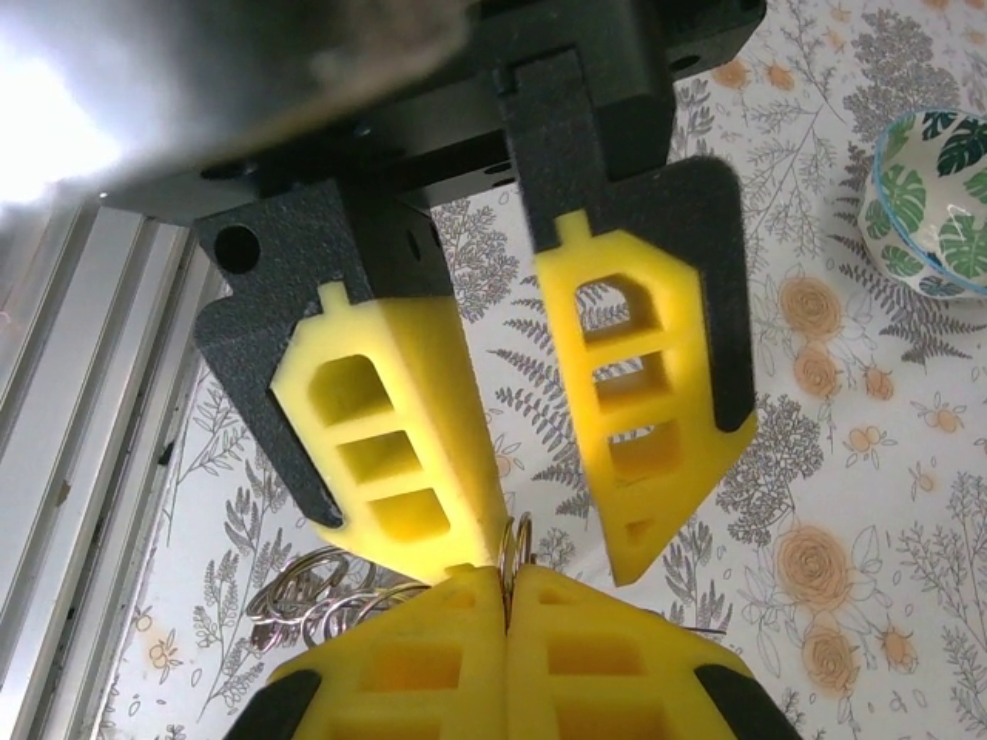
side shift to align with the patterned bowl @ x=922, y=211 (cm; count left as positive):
-27.0
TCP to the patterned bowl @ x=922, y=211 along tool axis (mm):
312
